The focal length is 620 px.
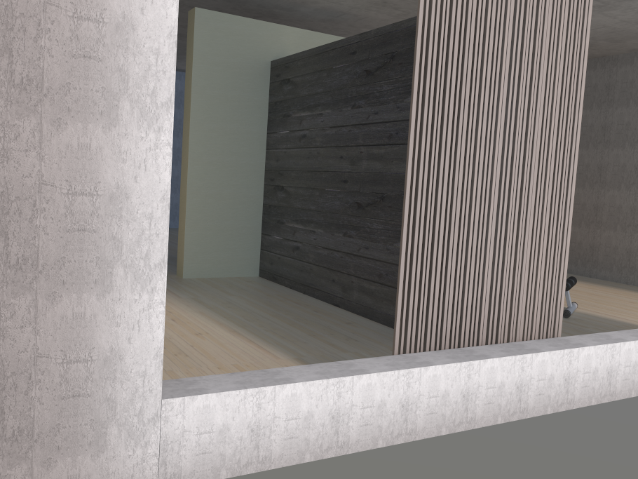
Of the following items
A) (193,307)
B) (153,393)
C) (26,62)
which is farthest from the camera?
(193,307)

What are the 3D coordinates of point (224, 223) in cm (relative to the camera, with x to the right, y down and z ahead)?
(-92, -16, 605)

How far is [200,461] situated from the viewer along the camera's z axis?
6.92ft

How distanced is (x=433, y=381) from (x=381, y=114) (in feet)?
7.94

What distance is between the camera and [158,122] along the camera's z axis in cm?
191

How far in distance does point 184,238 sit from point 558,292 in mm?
3637

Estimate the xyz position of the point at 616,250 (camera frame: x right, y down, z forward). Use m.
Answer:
(3.62, 0.13, 7.56)

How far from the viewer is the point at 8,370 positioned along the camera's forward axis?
69.8 inches

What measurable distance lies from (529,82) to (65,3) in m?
2.17

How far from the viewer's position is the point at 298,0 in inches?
241

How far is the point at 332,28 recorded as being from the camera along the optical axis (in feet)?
23.5

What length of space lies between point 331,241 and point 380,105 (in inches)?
47.3

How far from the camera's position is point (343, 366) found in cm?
251

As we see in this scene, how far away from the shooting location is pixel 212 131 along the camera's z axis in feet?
19.3

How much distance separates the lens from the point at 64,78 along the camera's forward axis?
5.77 ft

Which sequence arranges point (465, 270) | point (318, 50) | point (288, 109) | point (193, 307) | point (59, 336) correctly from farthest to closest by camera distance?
point (288, 109), point (318, 50), point (193, 307), point (465, 270), point (59, 336)

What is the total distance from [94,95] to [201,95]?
13.5 feet

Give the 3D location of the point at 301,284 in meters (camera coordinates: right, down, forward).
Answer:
(-0.15, 0.40, 5.52)

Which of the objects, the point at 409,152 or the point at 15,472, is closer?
the point at 15,472

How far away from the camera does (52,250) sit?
1.80 metres

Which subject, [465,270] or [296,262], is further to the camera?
[296,262]

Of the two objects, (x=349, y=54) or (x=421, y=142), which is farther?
(x=349, y=54)

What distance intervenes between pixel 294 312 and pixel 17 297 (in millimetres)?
3039
